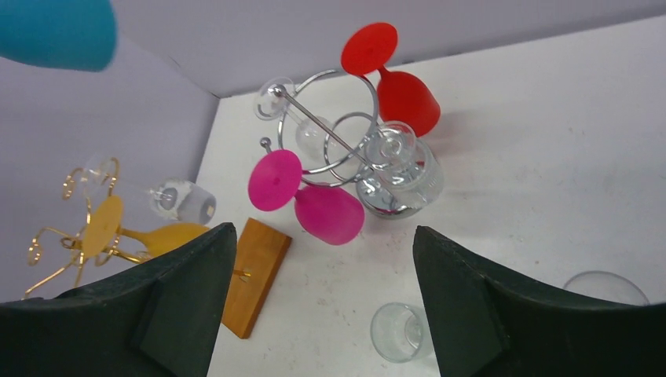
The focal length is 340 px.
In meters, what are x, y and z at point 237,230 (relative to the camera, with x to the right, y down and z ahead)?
(-0.209, 0.096, 0.767)

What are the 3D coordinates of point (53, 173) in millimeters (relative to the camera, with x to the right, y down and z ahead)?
(-550, -28, 667)

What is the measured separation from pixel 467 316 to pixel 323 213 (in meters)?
0.35

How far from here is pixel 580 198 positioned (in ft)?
1.48

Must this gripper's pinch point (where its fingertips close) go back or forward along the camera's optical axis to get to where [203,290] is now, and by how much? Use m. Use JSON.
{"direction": "back", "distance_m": 0.038}

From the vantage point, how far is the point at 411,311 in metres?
0.41

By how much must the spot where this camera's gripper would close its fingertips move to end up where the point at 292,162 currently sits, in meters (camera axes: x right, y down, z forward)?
(-0.040, -0.046, 0.236)

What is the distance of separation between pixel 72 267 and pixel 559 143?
3.010 ft

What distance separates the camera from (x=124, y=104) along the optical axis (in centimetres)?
77.5

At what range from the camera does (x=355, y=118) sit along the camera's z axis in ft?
2.30

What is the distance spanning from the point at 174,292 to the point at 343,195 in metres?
0.38

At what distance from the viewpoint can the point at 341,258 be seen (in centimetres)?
60.9

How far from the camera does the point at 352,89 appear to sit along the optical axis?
73.2 cm

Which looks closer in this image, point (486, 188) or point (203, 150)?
point (486, 188)

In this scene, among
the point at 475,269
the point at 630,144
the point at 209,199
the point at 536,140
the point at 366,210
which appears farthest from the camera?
the point at 366,210

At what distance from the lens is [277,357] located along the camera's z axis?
0.61 metres

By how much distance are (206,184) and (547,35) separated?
794 mm

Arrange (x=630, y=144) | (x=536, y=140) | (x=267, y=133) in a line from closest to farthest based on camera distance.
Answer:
(x=630, y=144)
(x=536, y=140)
(x=267, y=133)

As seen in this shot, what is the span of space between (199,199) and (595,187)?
569mm

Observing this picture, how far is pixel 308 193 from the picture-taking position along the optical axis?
0.44m

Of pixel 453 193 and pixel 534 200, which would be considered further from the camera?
pixel 453 193

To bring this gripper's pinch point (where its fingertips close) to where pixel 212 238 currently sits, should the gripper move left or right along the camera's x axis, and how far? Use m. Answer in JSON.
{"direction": "left", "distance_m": 0.039}

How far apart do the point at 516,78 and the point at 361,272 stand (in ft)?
1.34

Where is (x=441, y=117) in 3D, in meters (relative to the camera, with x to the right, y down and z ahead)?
(0.196, -0.124, 0.598)

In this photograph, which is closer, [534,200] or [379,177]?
[379,177]

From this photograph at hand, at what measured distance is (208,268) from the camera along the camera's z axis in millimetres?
115

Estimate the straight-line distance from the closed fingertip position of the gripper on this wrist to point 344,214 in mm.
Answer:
315
